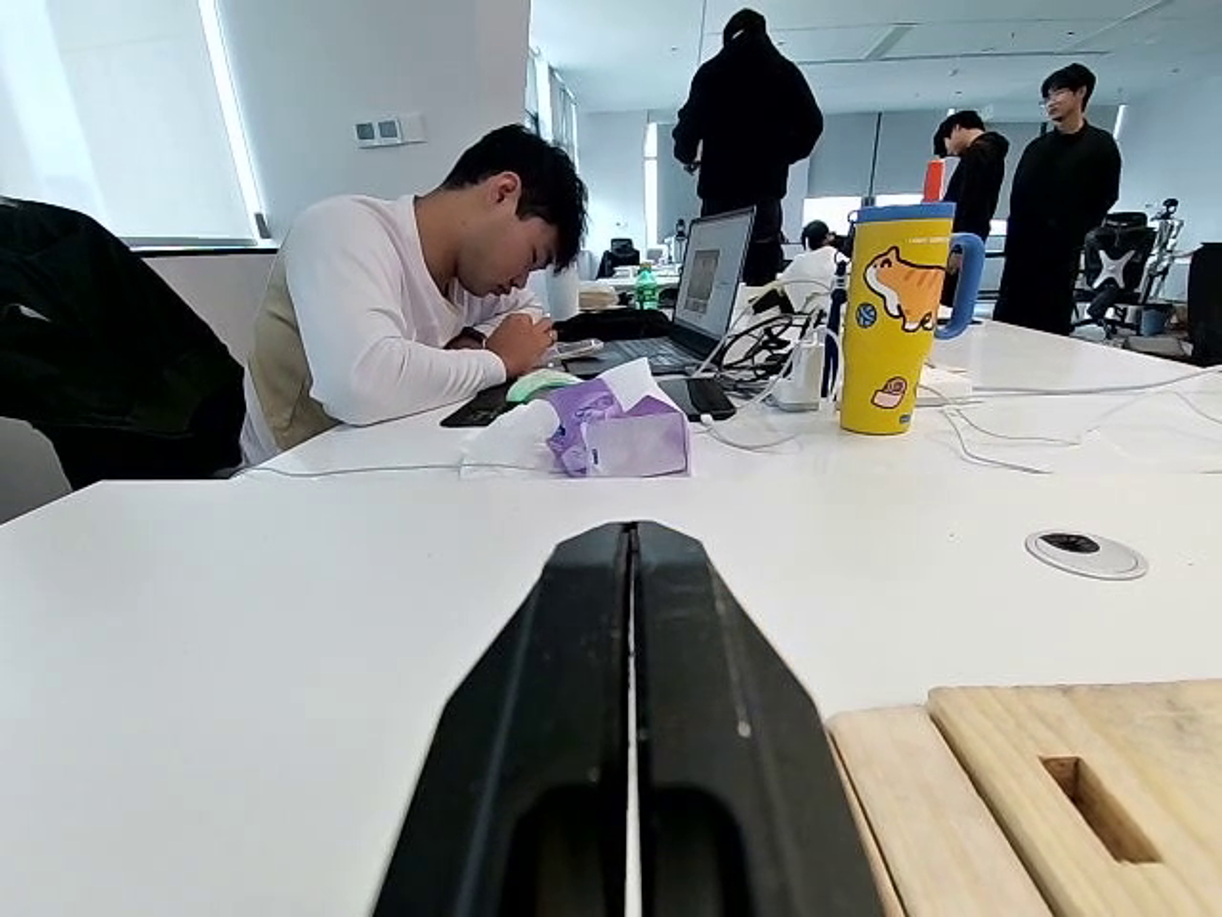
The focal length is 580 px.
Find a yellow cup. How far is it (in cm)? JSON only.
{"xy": [902, 249], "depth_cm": 52.5}
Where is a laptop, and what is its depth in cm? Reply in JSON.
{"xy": [718, 237], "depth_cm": 101.3}
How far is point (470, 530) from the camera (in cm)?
41.7
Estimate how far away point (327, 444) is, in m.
0.650
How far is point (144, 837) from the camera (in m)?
0.198
